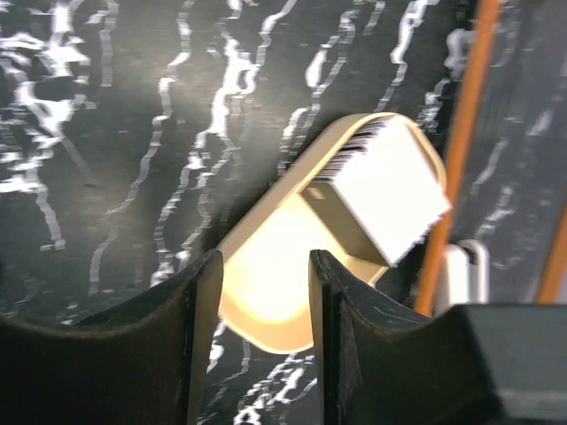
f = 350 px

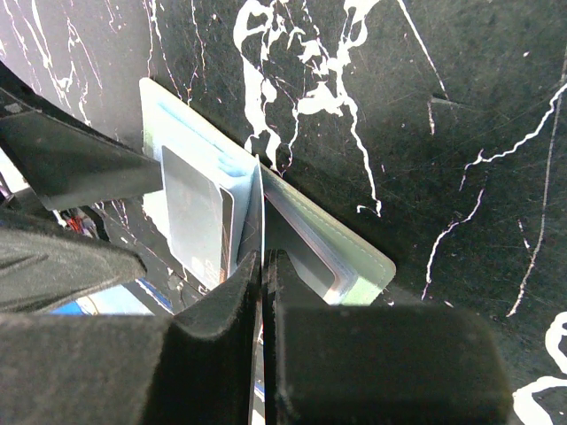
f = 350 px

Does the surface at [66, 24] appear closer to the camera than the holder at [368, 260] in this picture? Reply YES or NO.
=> NO.
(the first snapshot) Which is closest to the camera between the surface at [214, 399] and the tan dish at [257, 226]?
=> tan dish at [257, 226]
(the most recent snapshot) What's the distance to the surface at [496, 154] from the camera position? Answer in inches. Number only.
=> 3.8
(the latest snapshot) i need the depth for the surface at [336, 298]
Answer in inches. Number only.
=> 6.5
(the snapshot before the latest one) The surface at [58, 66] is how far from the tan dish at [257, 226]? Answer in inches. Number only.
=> 6.0
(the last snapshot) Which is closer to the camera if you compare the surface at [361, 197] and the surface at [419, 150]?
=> surface at [419, 150]
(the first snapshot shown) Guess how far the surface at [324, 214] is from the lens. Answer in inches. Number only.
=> 10.4
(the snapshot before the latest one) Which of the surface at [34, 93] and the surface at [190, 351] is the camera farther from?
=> surface at [34, 93]
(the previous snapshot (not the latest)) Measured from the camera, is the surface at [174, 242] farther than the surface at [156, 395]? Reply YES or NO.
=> YES.
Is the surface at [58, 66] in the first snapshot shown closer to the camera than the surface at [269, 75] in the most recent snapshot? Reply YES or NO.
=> NO.
